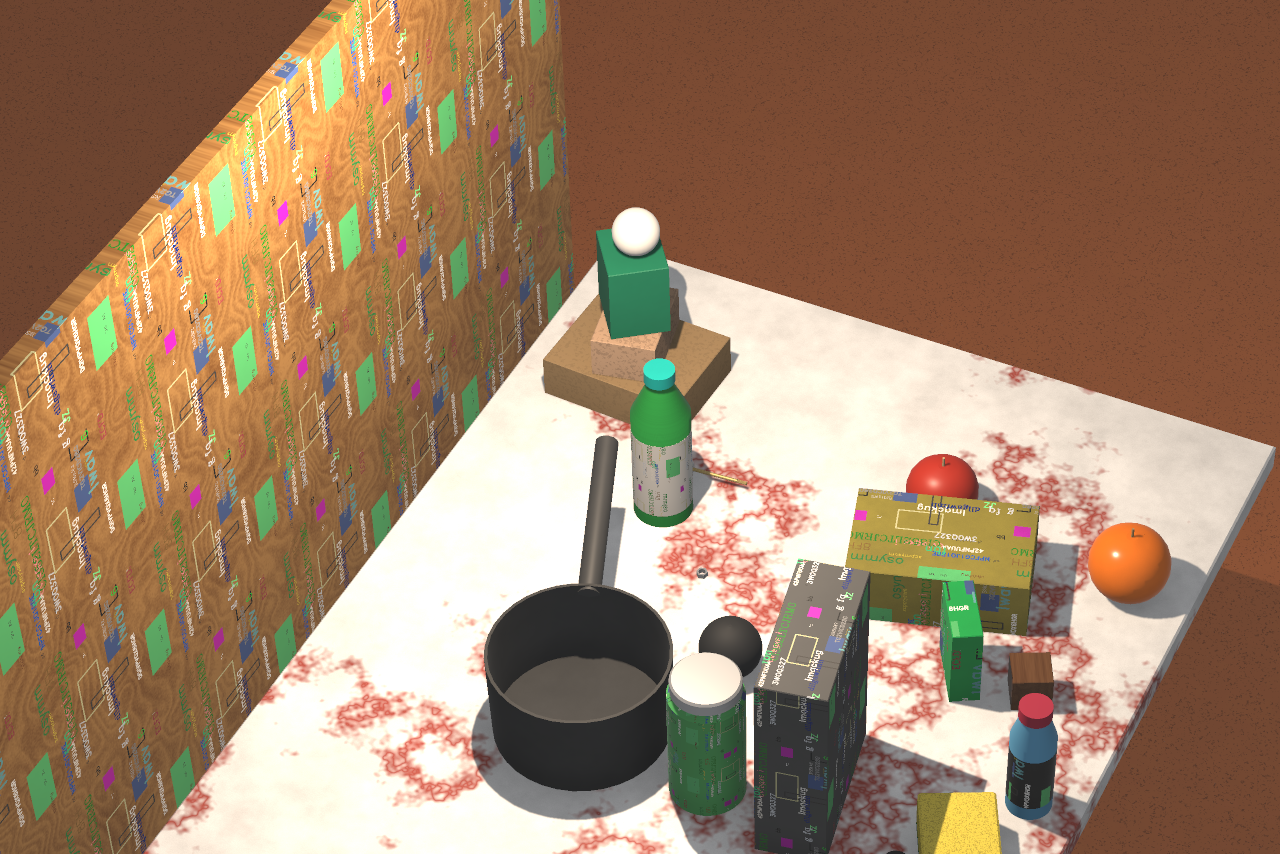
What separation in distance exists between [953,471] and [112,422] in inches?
33.23

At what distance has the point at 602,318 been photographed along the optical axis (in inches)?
134.66

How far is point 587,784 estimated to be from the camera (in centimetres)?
309.4

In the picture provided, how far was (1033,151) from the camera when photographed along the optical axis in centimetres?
499.7

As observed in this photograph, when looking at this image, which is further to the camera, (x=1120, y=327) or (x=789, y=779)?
(x=1120, y=327)

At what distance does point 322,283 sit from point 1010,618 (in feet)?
2.321

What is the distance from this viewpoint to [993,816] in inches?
118.73

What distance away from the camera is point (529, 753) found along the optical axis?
308.4 centimetres

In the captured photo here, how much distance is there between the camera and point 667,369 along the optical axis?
323.3 centimetres

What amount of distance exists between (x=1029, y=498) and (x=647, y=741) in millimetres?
501

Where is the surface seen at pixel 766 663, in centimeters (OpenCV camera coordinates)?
(10.7, 20.0, 291.8)

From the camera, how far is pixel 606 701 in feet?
10.408

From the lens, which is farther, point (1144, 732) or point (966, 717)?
point (1144, 732)

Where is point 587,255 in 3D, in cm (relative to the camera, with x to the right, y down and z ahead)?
(-7.4, -24.1, 485.7)

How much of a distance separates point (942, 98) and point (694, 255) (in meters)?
0.503

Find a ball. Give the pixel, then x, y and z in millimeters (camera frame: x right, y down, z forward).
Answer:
[733, 642], at (85, 197, 3153)

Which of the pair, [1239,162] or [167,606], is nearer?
[167,606]

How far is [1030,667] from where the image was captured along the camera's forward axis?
314.4 cm

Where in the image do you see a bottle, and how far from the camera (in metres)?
(661, 448), 3.264 metres
